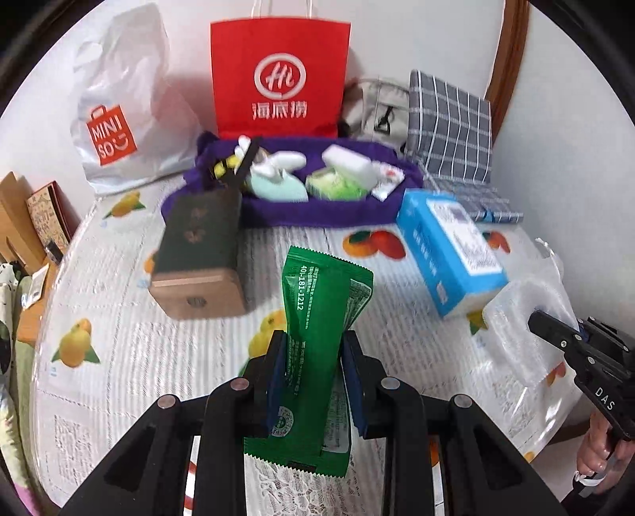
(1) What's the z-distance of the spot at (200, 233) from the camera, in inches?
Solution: roughly 7.8 in
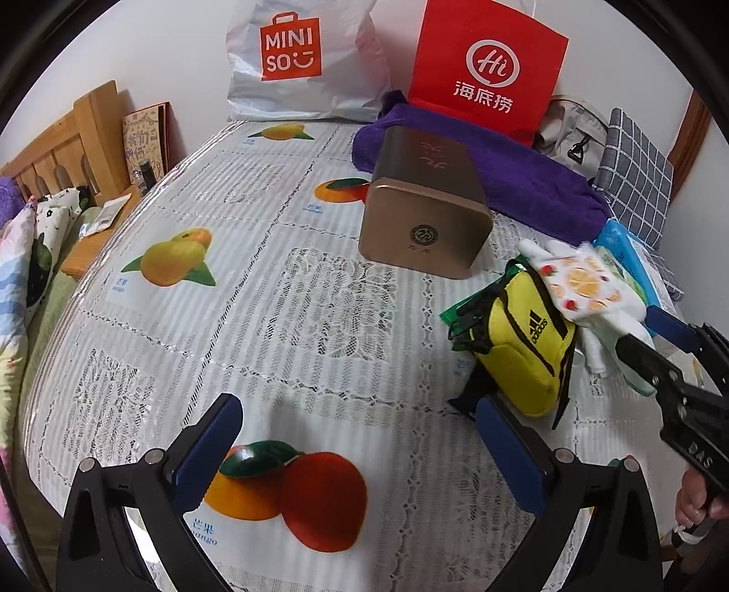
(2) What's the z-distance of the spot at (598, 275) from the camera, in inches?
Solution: roughly 5.5 in
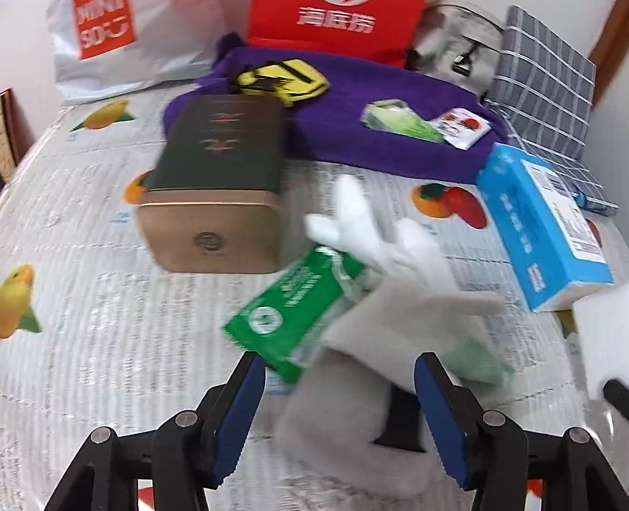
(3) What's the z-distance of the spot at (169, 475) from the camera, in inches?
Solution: roughly 2.0 in
